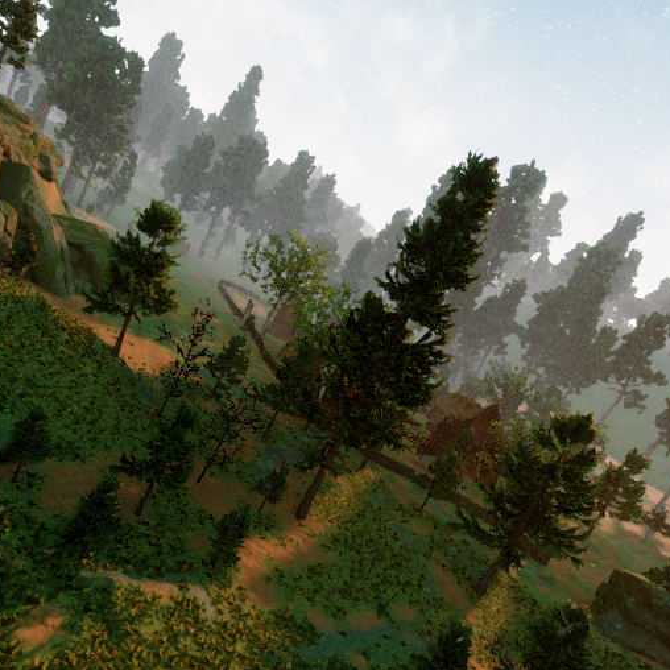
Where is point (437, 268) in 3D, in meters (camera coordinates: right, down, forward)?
(5.27, -3.41, 22.73)

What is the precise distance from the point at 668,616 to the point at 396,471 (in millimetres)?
21057

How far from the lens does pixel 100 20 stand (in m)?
78.1

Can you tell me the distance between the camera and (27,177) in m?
33.6

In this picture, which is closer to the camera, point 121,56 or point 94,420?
point 94,420

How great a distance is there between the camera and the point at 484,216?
24120mm

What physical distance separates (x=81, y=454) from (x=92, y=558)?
7.47m

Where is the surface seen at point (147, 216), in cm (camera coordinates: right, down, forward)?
(-1256, -778, 2772)

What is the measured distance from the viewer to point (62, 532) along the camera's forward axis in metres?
16.0

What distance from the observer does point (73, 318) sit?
106ft

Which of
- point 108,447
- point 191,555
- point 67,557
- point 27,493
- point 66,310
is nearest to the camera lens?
point 67,557

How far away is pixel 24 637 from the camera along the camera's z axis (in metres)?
11.0

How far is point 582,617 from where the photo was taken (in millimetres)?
18399

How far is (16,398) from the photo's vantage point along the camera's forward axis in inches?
811

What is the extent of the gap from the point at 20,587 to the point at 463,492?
139 ft

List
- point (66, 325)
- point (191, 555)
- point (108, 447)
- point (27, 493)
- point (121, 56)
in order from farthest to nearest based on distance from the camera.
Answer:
1. point (121, 56)
2. point (66, 325)
3. point (108, 447)
4. point (191, 555)
5. point (27, 493)

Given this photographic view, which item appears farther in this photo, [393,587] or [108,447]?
[393,587]

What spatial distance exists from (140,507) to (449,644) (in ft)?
50.8

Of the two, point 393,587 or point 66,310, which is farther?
point 66,310

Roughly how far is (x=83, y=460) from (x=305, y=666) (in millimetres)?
14482

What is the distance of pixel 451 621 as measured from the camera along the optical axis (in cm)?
2510

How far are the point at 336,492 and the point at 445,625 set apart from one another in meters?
11.2

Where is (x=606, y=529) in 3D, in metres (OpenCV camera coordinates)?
(36.72, 26.69, 58.82)
